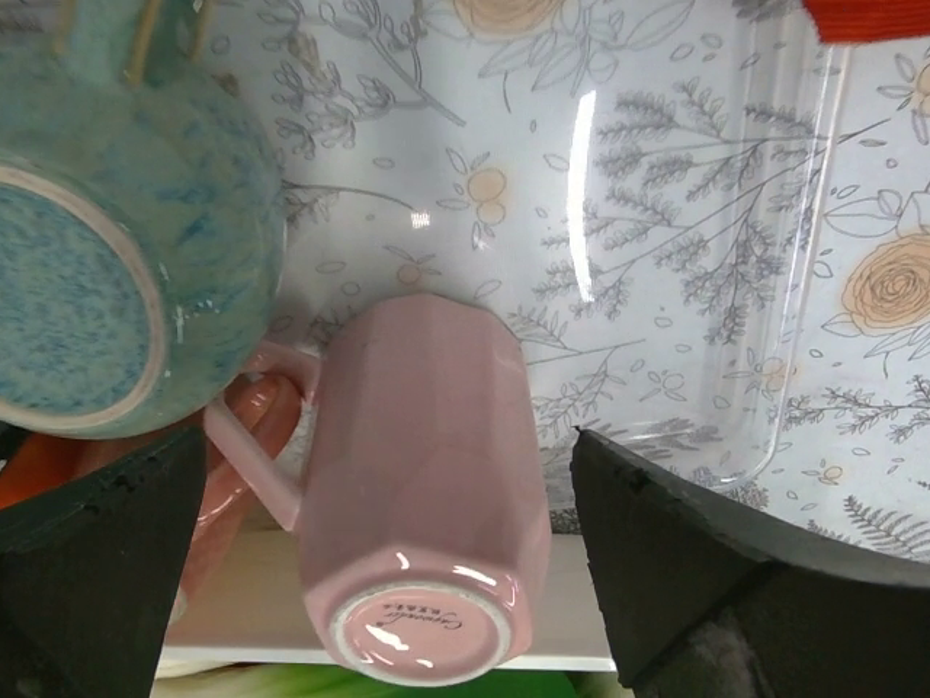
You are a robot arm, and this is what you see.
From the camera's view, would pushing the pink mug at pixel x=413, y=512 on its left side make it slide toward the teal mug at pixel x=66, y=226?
no
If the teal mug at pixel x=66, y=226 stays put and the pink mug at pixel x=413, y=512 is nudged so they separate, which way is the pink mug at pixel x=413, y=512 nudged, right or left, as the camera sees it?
right
